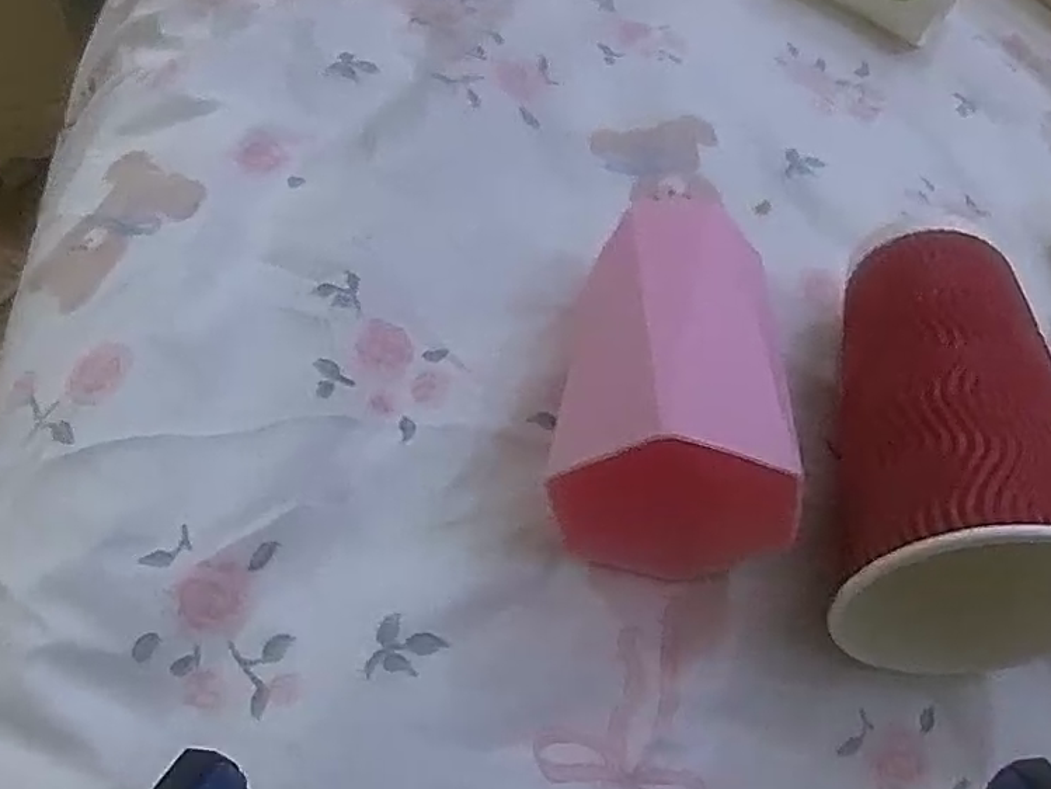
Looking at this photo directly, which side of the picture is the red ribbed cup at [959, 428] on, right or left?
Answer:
right
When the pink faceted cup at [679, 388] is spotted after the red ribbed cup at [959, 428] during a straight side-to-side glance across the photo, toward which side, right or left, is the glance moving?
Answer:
left
